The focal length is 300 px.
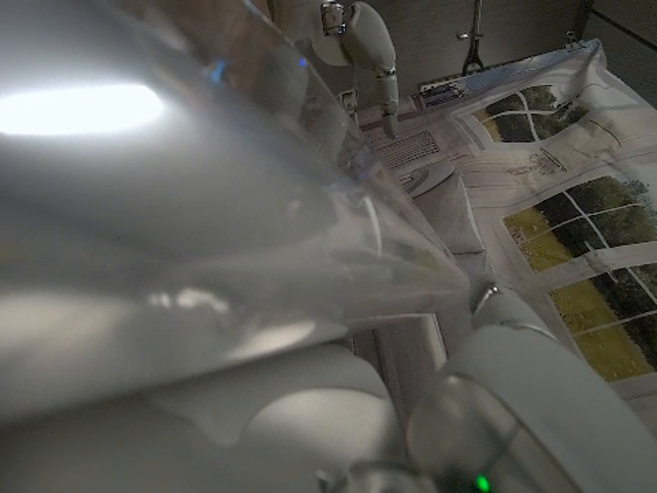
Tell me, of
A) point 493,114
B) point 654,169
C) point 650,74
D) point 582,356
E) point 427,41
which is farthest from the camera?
point 427,41

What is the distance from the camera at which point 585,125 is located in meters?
0.74

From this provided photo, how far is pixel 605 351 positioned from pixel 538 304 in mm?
109

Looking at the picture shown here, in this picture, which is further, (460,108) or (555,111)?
(460,108)

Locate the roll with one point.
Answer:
(89,206)

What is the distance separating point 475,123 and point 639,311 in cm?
55.1

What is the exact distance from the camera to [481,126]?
834mm

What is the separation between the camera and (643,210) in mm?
580

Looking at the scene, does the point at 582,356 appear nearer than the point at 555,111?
Yes

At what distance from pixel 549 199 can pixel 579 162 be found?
113mm

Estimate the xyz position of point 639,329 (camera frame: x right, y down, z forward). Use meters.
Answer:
(0.489, 0.121, 0.476)

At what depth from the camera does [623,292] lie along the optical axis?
50.5cm

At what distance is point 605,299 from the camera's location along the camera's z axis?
512 mm

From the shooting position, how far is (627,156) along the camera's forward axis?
639 millimetres

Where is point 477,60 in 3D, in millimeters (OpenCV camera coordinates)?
(862, -993, 1806)

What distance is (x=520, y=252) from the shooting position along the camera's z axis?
0.62 m

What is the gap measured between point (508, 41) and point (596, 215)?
68.68 inches

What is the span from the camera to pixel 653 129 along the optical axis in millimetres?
666
